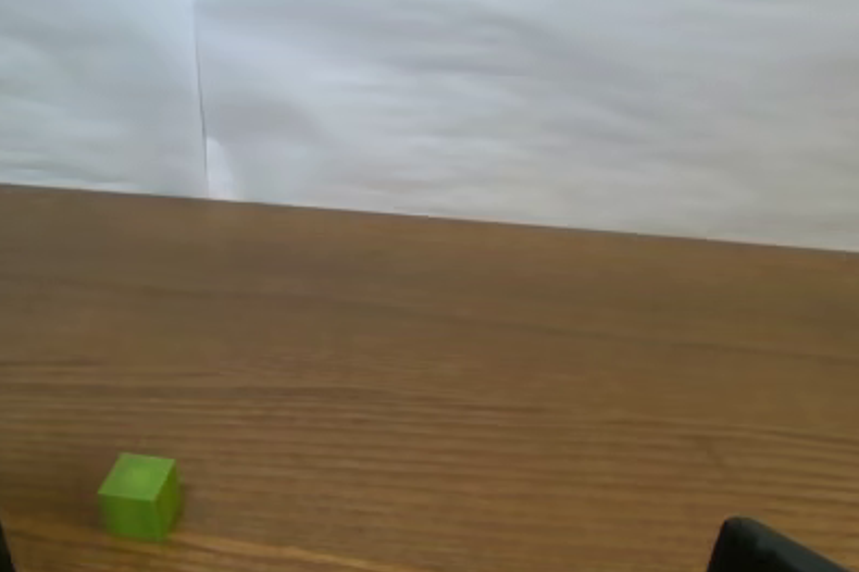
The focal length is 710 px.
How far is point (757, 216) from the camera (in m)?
0.594
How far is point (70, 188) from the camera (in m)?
0.678
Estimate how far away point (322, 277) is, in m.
0.534
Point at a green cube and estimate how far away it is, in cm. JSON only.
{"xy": [140, 494], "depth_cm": 30.4}
